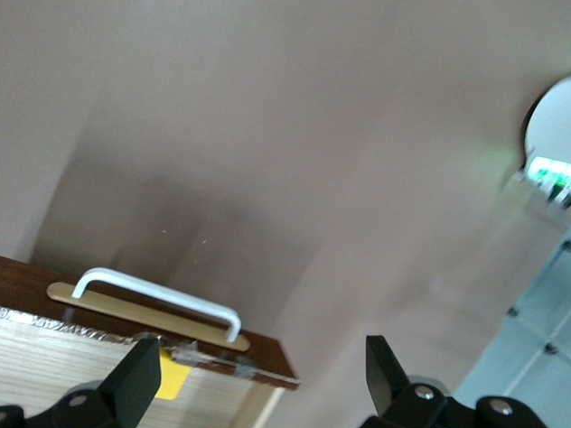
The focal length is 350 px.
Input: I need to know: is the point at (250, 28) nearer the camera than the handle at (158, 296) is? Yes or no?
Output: No.
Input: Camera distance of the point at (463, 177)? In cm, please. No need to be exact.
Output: About 56 cm.
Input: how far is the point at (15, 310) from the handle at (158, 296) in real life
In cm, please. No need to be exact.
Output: About 11 cm.
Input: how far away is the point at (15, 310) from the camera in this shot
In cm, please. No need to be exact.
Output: About 27 cm.
